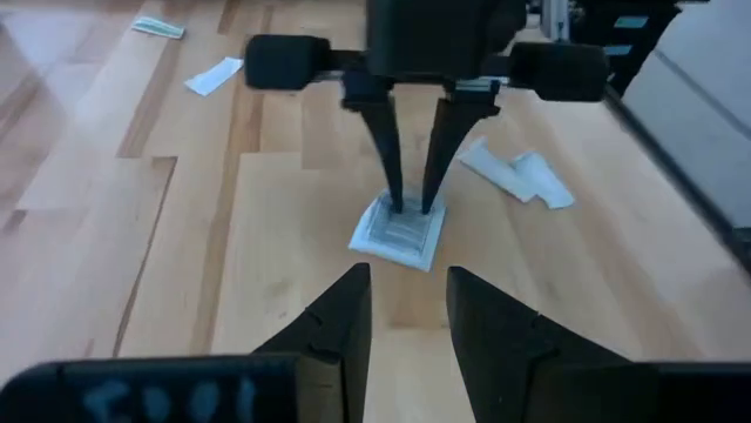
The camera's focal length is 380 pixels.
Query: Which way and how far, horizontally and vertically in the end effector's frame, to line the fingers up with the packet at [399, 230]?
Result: Right: 0.2 cm, down: 3.5 cm.
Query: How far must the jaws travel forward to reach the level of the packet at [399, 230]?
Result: 12.4 cm.
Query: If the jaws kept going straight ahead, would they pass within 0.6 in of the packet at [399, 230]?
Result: No.
